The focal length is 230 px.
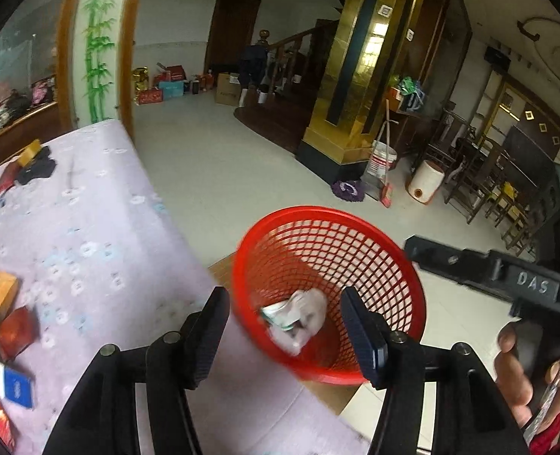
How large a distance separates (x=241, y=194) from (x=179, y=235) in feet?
4.457

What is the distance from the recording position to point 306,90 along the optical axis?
2.522 meters

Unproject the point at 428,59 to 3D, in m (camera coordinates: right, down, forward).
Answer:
(1.646, -1.907, 1.700)

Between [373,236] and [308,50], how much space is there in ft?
11.258

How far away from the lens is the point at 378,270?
284mm

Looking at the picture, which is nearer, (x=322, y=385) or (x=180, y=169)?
(x=322, y=385)

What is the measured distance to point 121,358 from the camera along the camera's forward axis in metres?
0.061

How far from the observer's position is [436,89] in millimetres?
2725

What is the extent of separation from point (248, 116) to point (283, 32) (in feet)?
8.842

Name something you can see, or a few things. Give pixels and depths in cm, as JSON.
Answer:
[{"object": "lilac-clothed bench", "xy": [98, 244], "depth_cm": 21.4}]

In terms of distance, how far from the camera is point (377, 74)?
130.3cm

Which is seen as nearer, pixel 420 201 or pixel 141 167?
pixel 141 167

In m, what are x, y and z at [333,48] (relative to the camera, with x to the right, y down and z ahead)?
(0.398, -1.378, 1.362)

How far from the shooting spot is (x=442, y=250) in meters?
0.122

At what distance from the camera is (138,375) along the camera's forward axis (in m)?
0.058

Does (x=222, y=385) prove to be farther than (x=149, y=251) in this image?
No

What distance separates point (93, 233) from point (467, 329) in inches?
70.58

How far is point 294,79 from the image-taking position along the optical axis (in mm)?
2645
